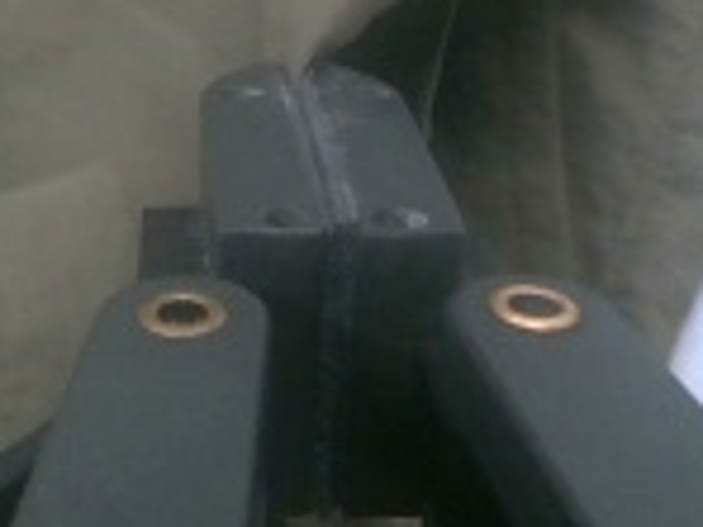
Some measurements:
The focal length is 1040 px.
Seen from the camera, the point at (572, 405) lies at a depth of 6.9 cm.
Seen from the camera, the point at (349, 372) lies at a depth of 8.7 cm.
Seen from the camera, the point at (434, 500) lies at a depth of 8.5 cm.
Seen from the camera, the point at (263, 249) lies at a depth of 8.3 cm.
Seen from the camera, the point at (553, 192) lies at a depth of 14.1 cm.
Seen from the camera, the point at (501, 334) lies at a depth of 7.6 cm.
